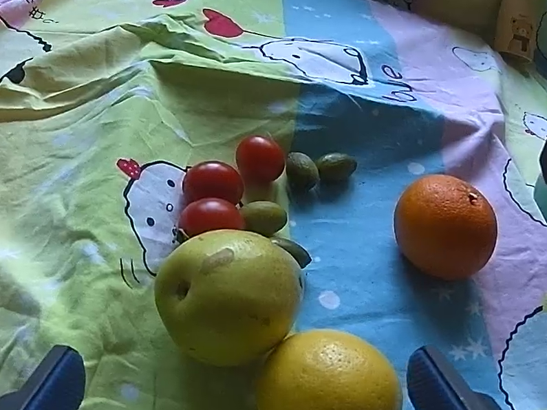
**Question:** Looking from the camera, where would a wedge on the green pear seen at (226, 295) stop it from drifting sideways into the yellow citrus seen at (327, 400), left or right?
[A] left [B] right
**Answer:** B

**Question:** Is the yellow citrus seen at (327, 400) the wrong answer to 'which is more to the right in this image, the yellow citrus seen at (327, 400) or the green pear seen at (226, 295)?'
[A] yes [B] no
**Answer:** B

